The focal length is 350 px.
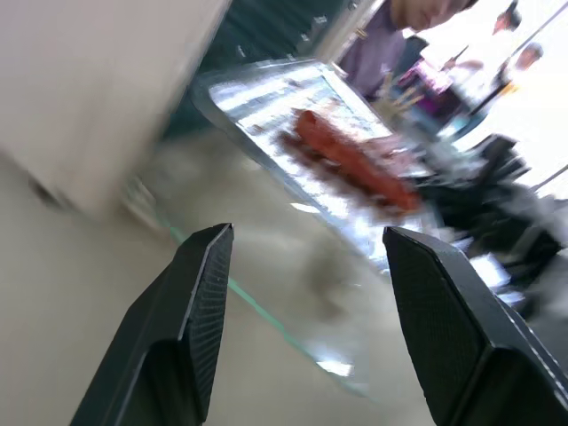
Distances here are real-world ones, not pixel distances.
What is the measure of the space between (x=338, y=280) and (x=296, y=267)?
38mm

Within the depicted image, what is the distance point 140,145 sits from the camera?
14.3 cm

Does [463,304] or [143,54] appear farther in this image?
[143,54]

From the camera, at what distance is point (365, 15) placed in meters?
0.356

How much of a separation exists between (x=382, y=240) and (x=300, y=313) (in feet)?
0.418

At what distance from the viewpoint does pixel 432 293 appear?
73mm

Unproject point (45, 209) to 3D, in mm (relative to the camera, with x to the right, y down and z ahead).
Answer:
(-116, -3, 168)

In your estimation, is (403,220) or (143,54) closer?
(143,54)

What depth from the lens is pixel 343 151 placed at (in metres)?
0.215

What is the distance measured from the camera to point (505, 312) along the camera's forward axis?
62mm

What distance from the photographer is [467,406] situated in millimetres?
63

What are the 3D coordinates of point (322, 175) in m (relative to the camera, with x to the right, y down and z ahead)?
(0.022, -0.023, 0.203)

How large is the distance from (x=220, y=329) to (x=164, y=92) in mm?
90

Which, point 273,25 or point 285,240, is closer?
point 285,240

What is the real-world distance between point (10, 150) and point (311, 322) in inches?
7.50

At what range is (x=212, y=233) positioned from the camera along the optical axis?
0.301ft

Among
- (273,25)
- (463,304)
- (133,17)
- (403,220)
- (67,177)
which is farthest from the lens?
(273,25)

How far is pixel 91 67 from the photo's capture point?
0.443 feet

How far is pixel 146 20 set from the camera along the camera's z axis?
119 millimetres

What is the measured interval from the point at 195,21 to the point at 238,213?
145 millimetres

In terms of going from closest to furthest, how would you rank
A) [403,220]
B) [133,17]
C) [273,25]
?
[133,17] → [403,220] → [273,25]

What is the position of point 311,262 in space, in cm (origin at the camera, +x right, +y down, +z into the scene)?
(2.0, 3.5, 25.8)
